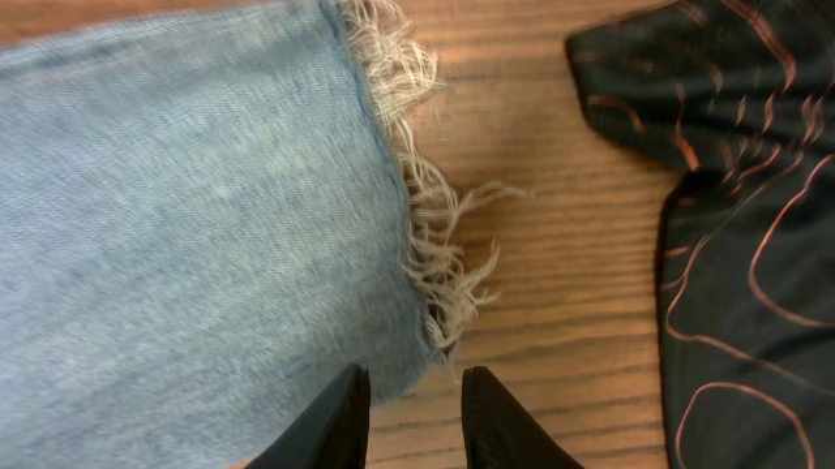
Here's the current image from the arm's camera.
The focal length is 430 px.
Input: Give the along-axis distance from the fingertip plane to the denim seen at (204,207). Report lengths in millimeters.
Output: 60
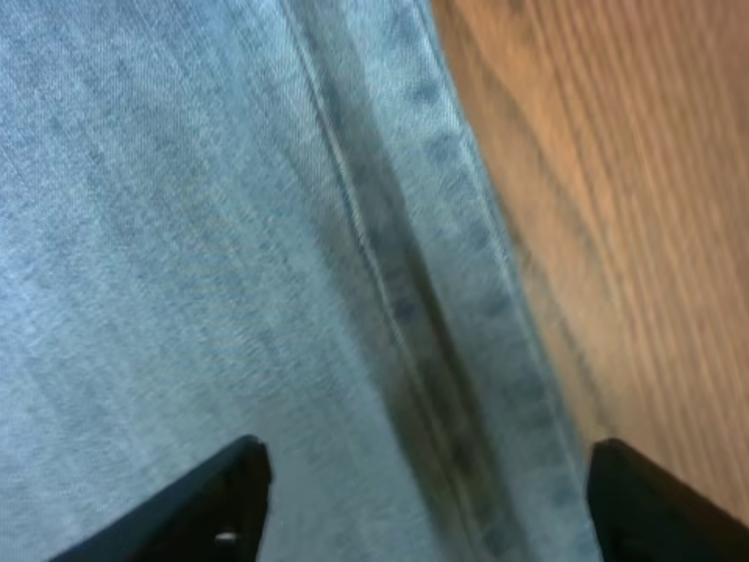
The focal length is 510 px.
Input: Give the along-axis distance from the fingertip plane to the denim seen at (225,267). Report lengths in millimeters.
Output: 67
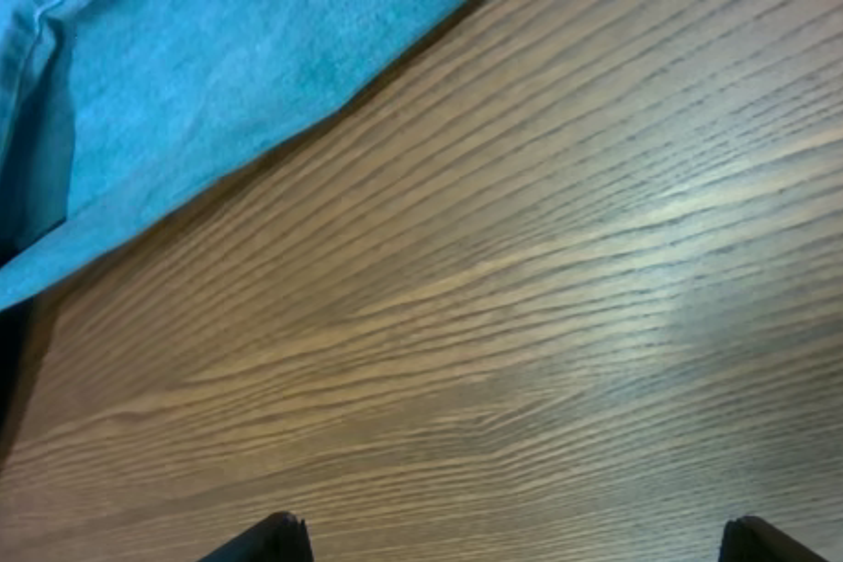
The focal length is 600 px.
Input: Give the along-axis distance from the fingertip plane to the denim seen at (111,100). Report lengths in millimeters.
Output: 325
